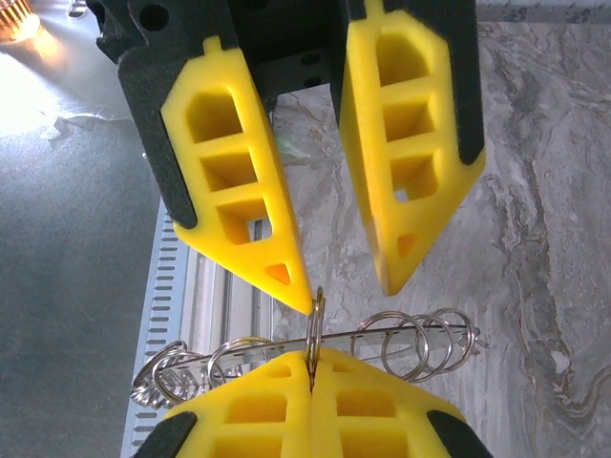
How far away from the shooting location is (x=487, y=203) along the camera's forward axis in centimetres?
44.9

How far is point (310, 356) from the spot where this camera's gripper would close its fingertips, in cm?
1.0

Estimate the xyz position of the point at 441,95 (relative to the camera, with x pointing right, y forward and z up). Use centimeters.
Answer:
(2.9, 8.1, 2.9)

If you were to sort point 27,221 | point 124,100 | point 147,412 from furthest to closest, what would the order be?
1. point 124,100
2. point 27,221
3. point 147,412

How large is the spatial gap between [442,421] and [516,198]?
463 mm

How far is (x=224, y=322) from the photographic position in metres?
0.374

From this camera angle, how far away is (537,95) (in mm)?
532

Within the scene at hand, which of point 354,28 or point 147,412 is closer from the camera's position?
point 354,28

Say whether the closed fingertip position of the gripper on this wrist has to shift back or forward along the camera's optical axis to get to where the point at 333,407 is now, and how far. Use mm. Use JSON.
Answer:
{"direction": "back", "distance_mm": 28}

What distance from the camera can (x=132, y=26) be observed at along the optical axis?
0.277ft

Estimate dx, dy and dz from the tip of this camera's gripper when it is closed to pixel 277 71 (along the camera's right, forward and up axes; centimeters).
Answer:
(-1.1, 2.6, 8.6)

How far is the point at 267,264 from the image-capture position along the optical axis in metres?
0.088

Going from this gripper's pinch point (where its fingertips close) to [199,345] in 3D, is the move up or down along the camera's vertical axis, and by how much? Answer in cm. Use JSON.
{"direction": "down", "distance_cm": 7.8}

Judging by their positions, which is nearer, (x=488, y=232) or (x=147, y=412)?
(x=147, y=412)

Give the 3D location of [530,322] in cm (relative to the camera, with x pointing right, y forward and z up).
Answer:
(23.5, 38.8, -9.8)

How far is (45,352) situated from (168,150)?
0.374m

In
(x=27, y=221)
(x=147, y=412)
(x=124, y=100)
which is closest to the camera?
(x=147, y=412)

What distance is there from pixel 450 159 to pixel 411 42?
2.7 cm

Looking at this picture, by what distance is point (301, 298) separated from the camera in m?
0.092

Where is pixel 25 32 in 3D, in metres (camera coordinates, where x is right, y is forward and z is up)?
(-0.400, 0.526, 0.280)

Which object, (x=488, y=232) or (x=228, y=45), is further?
(x=488, y=232)

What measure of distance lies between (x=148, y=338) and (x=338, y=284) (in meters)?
0.198

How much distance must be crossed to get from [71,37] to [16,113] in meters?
0.147

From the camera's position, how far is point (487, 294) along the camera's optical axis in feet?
1.311

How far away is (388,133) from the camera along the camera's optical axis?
9.0 cm

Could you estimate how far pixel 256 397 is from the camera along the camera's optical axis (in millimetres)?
72

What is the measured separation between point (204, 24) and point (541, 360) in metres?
0.429
